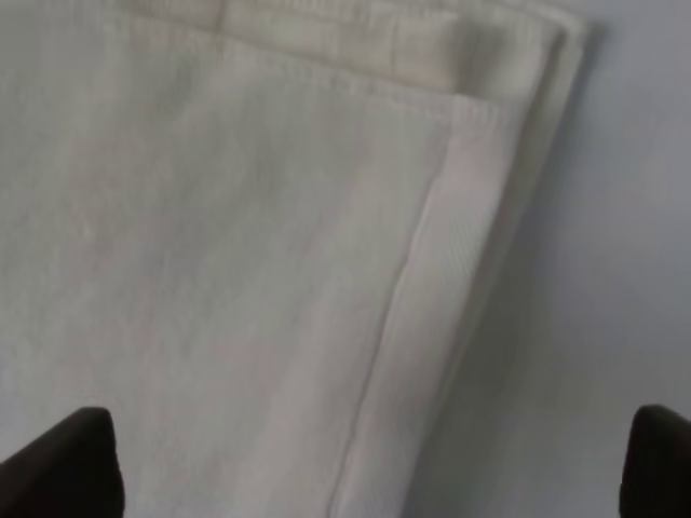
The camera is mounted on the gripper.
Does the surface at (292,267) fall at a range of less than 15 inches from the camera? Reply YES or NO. YES
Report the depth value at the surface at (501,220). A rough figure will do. 7 inches
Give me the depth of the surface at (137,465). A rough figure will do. 8 inches
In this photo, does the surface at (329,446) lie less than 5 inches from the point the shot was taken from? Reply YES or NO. NO
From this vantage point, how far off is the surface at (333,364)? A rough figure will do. 8 inches
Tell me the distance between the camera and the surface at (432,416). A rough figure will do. 8 inches
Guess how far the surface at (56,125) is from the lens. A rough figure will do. 7 inches
